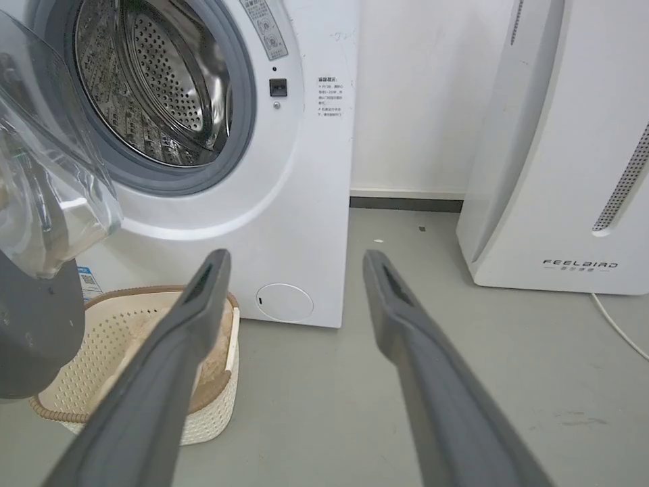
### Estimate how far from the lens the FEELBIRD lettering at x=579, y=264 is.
The camera is 28.6in from the FEELBIRD lettering at x=579, y=264.

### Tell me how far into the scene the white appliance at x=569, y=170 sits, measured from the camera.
23.5in.

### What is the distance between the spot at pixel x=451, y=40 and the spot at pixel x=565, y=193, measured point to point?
Around 16.9in, point to point.

